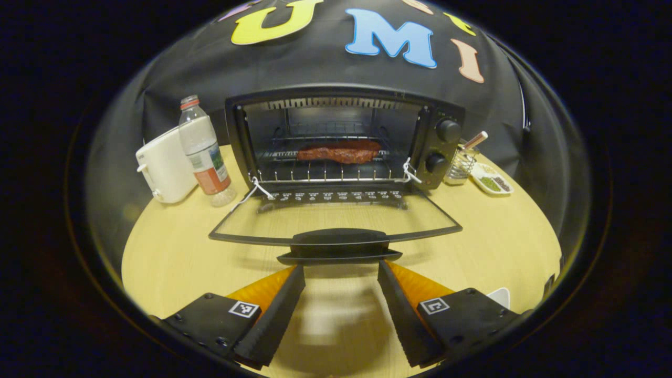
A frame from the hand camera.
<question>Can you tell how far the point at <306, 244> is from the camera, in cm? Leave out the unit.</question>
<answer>12.7</answer>
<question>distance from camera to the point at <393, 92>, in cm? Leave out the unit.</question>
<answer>16.8</answer>
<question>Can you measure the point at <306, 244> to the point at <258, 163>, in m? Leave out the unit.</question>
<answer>0.202</answer>
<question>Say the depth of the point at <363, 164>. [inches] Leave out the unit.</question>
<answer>12.0</answer>
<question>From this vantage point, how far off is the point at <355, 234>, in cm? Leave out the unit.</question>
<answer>13.5</answer>
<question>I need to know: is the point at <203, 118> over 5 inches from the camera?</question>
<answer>Yes.</answer>
